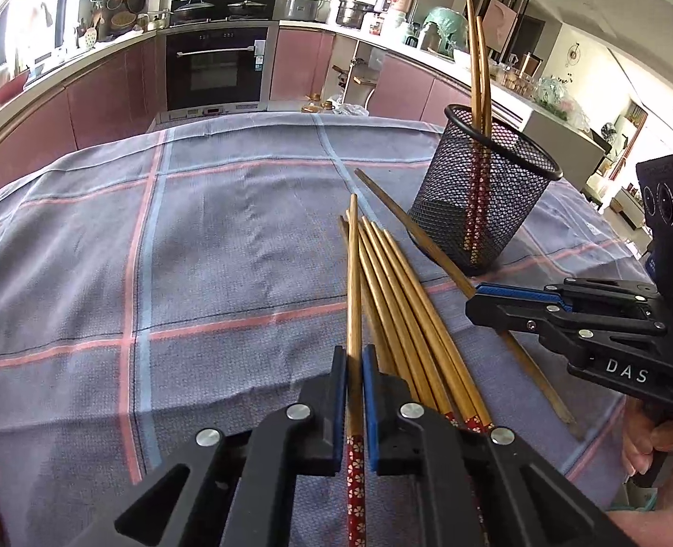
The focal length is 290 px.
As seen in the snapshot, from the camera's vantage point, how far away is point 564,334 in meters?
0.10

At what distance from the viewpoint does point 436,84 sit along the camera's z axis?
0.82m

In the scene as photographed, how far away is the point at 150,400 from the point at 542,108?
3.831ft

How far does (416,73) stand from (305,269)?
3.613 feet

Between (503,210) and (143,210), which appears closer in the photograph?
(503,210)

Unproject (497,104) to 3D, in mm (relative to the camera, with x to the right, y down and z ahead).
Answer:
(432, -470, 619)

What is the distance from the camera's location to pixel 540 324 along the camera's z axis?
0.11 m

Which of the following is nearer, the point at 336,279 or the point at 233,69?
the point at 336,279

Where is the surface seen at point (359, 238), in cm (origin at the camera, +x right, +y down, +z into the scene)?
(1.6, -2.4, 20.1)

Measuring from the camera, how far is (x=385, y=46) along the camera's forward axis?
102.1 cm

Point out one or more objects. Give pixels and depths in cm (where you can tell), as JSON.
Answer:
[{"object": "checked tablecloth", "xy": [207, 258], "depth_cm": 16.7}, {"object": "red flowered handle", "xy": [356, 495]}]

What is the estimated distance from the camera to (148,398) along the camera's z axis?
0.350 ft

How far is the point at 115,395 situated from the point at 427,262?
208 millimetres

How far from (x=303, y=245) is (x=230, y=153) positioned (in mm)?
130

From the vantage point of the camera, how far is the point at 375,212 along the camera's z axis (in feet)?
0.74

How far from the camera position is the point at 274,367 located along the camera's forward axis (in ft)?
0.44

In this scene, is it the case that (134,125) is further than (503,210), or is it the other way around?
(134,125)

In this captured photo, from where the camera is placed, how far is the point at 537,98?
774 mm
